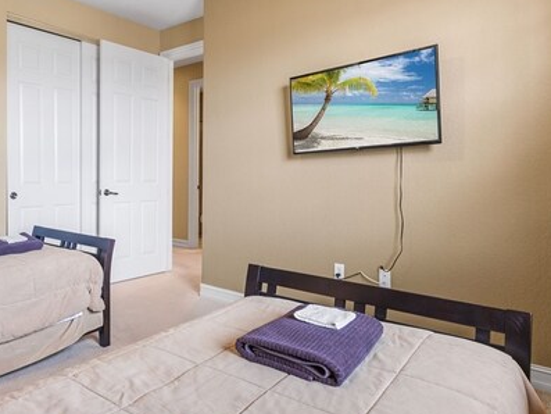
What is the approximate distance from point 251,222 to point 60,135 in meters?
1.95

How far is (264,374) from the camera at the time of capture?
3.84 feet

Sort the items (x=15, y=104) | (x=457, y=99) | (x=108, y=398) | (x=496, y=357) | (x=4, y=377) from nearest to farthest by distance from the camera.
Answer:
1. (x=108, y=398)
2. (x=496, y=357)
3. (x=4, y=377)
4. (x=457, y=99)
5. (x=15, y=104)

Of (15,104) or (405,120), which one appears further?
(15,104)

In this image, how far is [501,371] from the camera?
4.22ft

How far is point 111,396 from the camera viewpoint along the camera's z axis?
999 millimetres

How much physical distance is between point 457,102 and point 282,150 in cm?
122

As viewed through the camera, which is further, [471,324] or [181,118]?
[181,118]

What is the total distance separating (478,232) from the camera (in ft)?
8.29

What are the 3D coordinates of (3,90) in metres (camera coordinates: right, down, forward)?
(-2.26, -0.96, 3.04)

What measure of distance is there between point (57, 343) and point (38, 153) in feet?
5.95

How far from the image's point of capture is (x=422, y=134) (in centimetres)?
258

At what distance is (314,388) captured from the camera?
1117 millimetres

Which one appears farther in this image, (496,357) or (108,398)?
(496,357)

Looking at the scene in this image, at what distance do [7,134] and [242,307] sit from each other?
2.71 m

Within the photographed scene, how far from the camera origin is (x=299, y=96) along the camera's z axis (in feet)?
9.94

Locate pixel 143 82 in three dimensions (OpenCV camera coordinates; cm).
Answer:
(-141, -133, 413)

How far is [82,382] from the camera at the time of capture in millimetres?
1050

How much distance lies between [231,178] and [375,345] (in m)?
2.32

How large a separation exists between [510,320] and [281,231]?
194 centimetres

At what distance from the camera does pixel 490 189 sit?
249 cm

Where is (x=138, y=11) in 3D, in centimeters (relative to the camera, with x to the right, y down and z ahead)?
(-139, -197, 384)

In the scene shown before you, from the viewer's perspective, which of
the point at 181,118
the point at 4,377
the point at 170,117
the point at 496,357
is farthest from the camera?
the point at 181,118
